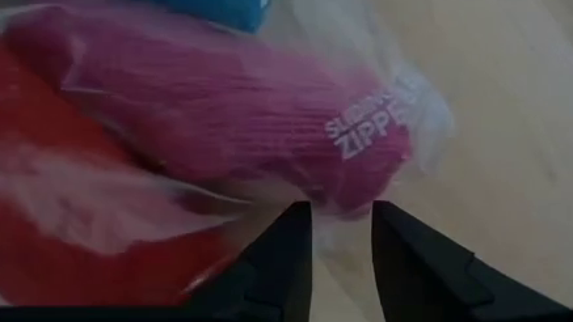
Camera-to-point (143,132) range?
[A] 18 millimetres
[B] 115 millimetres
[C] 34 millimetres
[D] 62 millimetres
[B]
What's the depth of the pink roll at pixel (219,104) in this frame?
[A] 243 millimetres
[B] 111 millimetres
[B]
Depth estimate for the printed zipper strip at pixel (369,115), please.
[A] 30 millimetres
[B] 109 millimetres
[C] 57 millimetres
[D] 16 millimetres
[B]
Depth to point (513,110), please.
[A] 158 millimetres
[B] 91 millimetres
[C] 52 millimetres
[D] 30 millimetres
[A]
